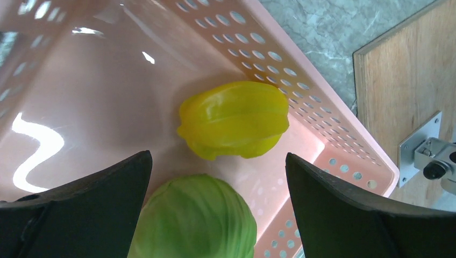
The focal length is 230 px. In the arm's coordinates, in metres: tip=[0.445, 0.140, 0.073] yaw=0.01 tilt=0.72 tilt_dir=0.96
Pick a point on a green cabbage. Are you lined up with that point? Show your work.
Green cabbage: at (197, 224)
Where the gripper would land if lowered straight down: (212, 153)
Gap right in the image ≈ -0.019 m
Gap up in the image ≈ -0.036 m
Image right, in the arm's axes = (cos(yaw), sin(yaw)) = (cos(0.01), sin(0.01)) = (1.000, 0.010)
Image up, in the arm's axes = (-sin(yaw), cos(yaw)) = (-0.010, 1.000)
Move = gap right × image right + gap up × image up = -0.019 × (1.000, 0.010) + (-0.036) × (-0.010, 1.000) = (-0.019, -0.036) m
New position = tip + move = (0.445, 0.140) + (-0.019, -0.036) = (0.426, 0.104) m
Length of the move = √((-0.019)² + (-0.036)²) = 0.041 m
Lined up (within 0.02 m)? 0.041 ≥ 0.02, so no
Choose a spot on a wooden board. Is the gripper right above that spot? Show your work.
Wooden board: at (406, 62)
Where the gripper would land if lowered straight down: (212, 153)
Gap right in the image ≈ 0.268 m
Gap up in the image ≈ 0.057 m
Image right, in the arm's axes = (cos(yaw), sin(yaw)) = (cos(0.01), sin(0.01)) = (1.000, 0.010)
Image up, in the arm's axes = (-sin(yaw), cos(yaw)) = (-0.010, 1.000)
Move = gap right × image right + gap up × image up = 0.268 × (1.000, 0.010) + 0.057 × (-0.010, 1.000) = (0.267, 0.060) m
New position = tip + move = (0.445, 0.140) + (0.267, 0.060) = (0.712, 0.200) m
Length of the move = √(0.267² + 0.060²) = 0.274 m
Lined up (within 0.02 m)? 0.274 ≥ 0.02, so no
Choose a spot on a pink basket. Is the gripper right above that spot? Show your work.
Pink basket: at (108, 61)
Where the gripper would land if lowered straight down: (212, 153)
Gap right in the image ≈ -0.055 m
Gap up in the image ≈ 0.059 m
Image right, in the arm's axes = (cos(yaw), sin(yaw)) = (cos(0.01), sin(0.01)) = (1.000, 0.010)
Image up, in the arm's axes = (-sin(yaw), cos(yaw)) = (-0.010, 1.000)
Move = gap right × image right + gap up × image up = -0.055 × (1.000, 0.010) + 0.059 × (-0.010, 1.000) = (-0.056, 0.058) m
New position = tip + move = (0.445, 0.140) + (-0.056, 0.058) = (0.389, 0.198) m
Length of the move = √((-0.056)² + 0.058²) = 0.081 m
Lined up (within 0.02 m)? 0.081 ≥ 0.02, so no
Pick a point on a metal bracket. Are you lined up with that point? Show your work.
Metal bracket: at (428, 131)
Where the gripper would land if lowered straight down: (212, 153)
Gap right in the image ≈ 0.383 m
Gap up in the image ≈ -0.049 m, ignoring height (the point only appears above the landing spot because of the viewpoint)
Image right, in the arm's axes = (cos(yaw), sin(yaw)) = (cos(0.01), sin(0.01)) = (1.000, 0.010)
Image up, in the arm's axes = (-sin(yaw), cos(yaw)) = (-0.010, 1.000)
Move = gap right × image right + gap up × image up = 0.383 × (1.000, 0.010) + (-0.049) × (-0.010, 1.000) = (0.383, -0.045) m
New position = tip + move = (0.445, 0.140) + (0.383, -0.045) = (0.828, 0.095) m
Length of the move = √(0.383² + (-0.045)²) = 0.386 m
Lined up (within 0.02 m)? 0.386 ≥ 0.02, so no
